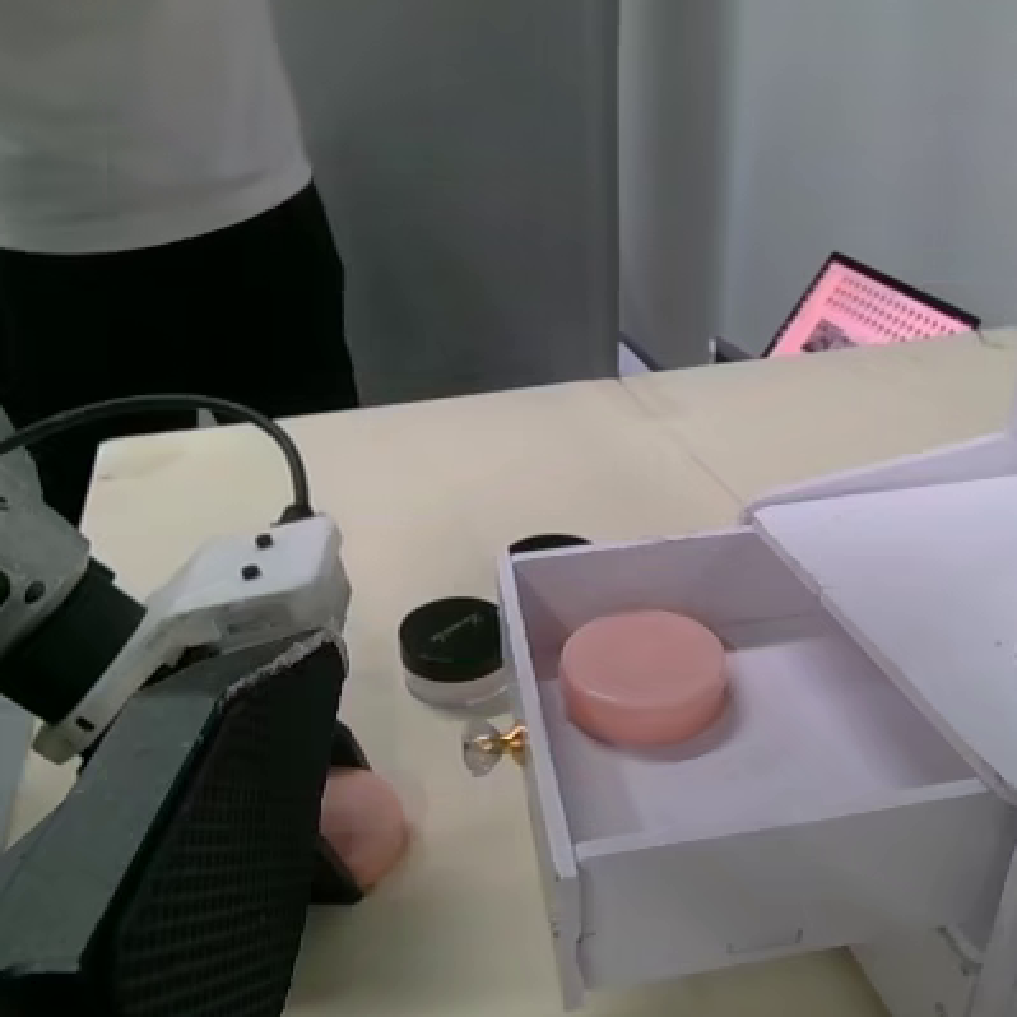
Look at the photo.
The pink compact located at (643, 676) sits 31.2cm from the camera.
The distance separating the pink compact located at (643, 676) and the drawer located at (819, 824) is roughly 10.3cm.
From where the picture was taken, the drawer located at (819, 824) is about 21.8cm away.
